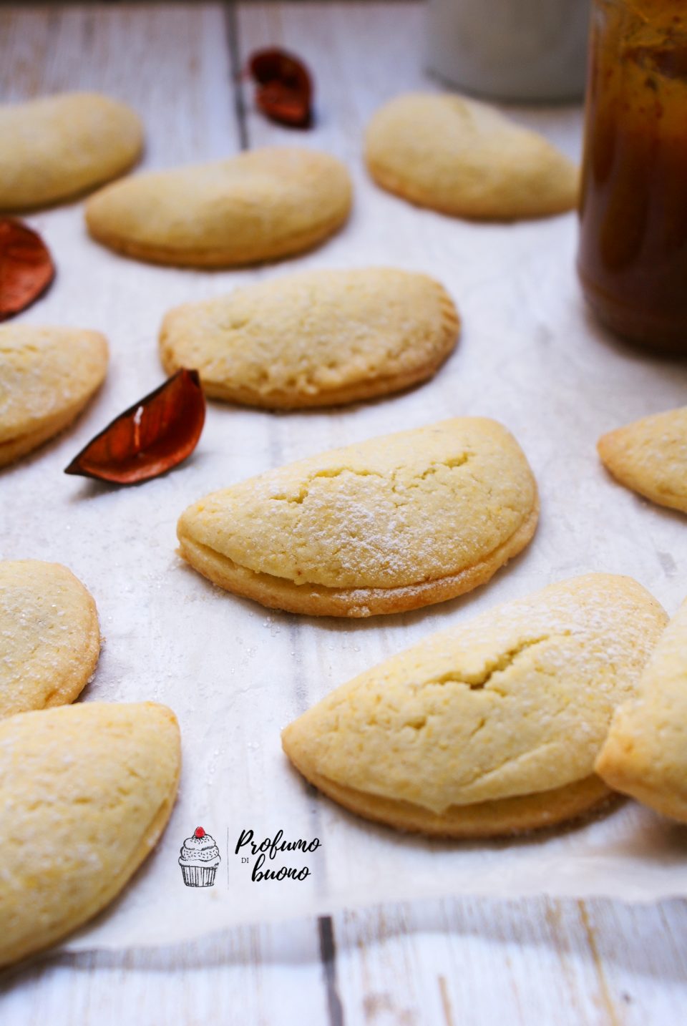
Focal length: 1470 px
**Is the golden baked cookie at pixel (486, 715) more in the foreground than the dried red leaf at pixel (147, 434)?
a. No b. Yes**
b.

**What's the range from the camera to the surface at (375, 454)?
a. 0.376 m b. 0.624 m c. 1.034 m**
a.

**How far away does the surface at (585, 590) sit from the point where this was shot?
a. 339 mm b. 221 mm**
a.

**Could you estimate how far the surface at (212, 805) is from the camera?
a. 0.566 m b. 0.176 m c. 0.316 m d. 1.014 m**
c.

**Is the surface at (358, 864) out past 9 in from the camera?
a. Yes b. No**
a.

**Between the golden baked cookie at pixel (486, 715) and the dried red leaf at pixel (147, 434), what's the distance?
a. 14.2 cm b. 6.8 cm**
a.

